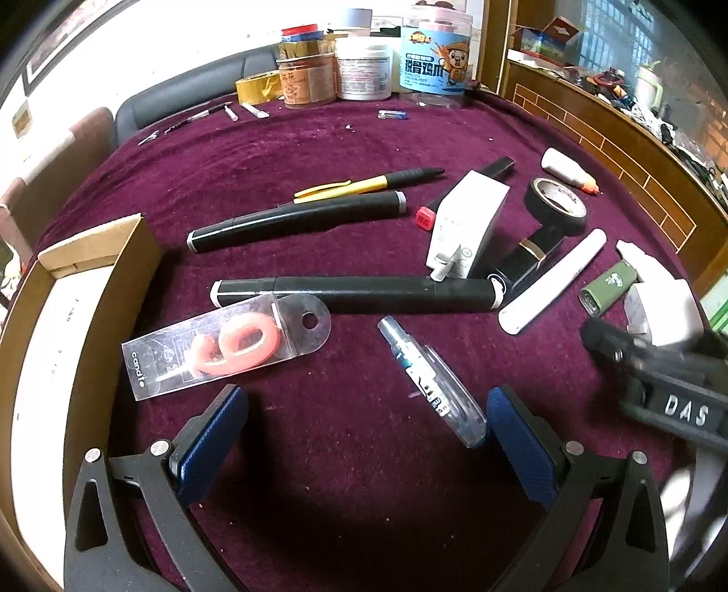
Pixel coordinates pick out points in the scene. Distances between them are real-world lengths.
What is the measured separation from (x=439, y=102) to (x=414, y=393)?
0.376 m

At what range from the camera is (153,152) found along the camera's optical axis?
0.283 metres

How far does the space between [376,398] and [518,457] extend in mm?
60

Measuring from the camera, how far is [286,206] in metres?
0.158

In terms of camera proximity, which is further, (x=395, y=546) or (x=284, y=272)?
(x=284, y=272)

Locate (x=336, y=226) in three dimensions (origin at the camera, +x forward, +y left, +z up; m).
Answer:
(0.165, 0.017, 0.050)

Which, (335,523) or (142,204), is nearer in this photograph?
(335,523)

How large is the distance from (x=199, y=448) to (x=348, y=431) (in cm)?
5.6

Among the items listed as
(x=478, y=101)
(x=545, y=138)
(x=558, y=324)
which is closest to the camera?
(x=558, y=324)

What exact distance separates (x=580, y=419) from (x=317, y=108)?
1.326ft

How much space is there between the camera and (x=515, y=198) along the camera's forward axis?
7.41 inches

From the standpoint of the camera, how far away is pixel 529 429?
72mm

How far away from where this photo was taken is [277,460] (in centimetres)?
9.4

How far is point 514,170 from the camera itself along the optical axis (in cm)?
21.5

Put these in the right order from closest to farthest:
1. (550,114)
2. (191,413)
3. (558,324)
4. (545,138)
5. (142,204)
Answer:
(191,413) < (558,324) < (142,204) < (545,138) < (550,114)

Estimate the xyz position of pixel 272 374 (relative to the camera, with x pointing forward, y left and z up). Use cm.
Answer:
(11.4, 4.0, -2.9)

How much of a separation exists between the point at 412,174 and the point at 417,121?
0.500 ft

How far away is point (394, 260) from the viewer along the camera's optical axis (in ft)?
0.488

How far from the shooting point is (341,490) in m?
0.088

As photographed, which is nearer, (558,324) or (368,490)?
(368,490)

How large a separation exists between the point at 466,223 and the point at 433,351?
0.183 feet

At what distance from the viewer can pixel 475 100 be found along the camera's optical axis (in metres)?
0.308

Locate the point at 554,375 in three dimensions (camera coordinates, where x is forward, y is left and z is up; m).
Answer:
(0.110, -0.092, -0.033)
